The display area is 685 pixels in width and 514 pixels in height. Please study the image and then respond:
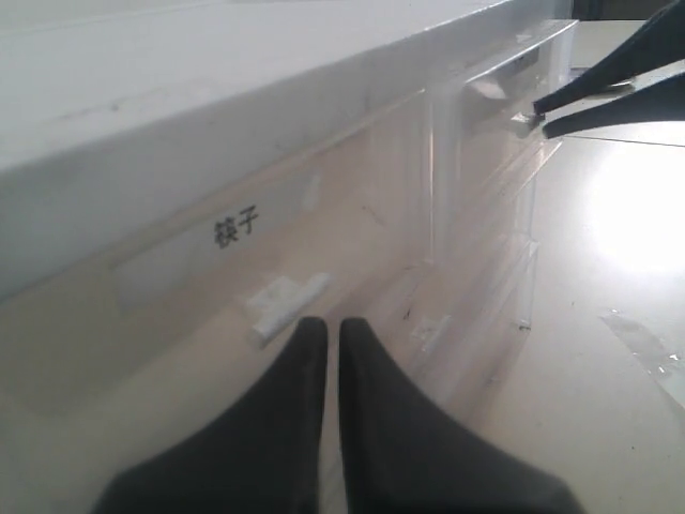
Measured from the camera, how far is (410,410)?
3.05 inches

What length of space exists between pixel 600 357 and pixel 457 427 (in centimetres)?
31.1

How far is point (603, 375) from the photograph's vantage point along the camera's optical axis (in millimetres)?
325

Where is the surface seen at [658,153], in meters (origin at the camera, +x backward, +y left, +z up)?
(-0.639, -0.382, 0.095)

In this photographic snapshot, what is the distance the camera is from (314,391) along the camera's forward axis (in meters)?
0.085

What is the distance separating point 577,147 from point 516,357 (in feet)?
1.425

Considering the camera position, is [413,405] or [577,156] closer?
[413,405]

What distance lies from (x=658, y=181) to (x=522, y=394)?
376mm

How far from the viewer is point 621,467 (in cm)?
26.8

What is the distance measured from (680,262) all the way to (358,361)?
429 mm

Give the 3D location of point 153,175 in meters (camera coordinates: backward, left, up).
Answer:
(-0.078, 0.028, 0.009)

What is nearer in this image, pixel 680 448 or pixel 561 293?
pixel 680 448

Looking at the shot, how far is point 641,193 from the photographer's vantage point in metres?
0.547

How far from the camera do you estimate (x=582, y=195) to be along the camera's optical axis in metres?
0.553

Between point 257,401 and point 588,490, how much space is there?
0.800ft

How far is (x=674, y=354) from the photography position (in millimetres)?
335

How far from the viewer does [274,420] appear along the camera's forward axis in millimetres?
73

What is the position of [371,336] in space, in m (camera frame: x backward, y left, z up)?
(-0.105, -0.006, -0.021)

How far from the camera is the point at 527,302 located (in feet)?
1.285

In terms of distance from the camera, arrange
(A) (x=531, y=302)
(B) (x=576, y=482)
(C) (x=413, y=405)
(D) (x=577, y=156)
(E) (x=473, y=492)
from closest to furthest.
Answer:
(E) (x=473, y=492), (C) (x=413, y=405), (B) (x=576, y=482), (A) (x=531, y=302), (D) (x=577, y=156)

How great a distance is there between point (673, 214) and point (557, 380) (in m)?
0.276

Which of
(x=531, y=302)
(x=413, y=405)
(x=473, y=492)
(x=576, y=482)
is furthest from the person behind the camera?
(x=531, y=302)

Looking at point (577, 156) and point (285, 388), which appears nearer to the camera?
point (285, 388)
